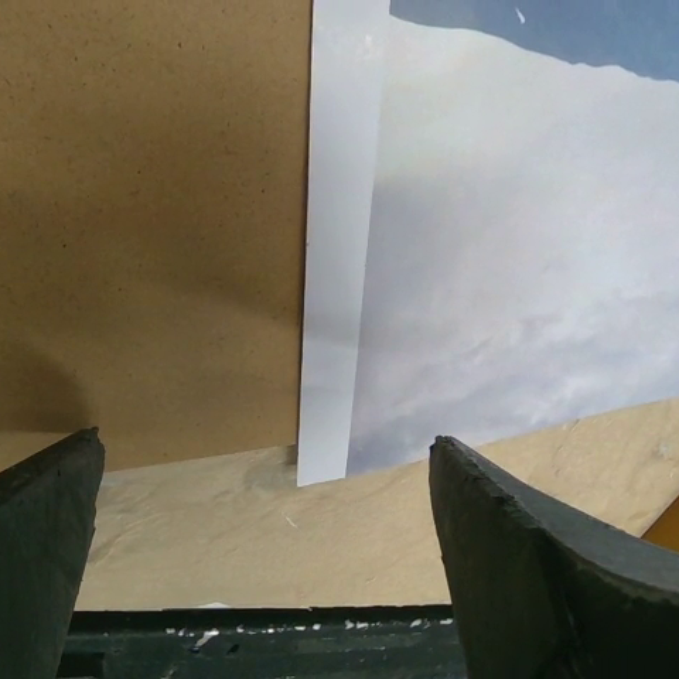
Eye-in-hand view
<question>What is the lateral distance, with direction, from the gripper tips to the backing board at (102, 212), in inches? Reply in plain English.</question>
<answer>Relative to the jaws, the side-to-side position of the backing board at (102, 212) is 1.3 inches left.</answer>
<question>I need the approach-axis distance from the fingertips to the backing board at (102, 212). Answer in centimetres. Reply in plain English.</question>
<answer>The approach depth from the fingertips to the backing board at (102, 212) is about 2.3 centimetres.</answer>
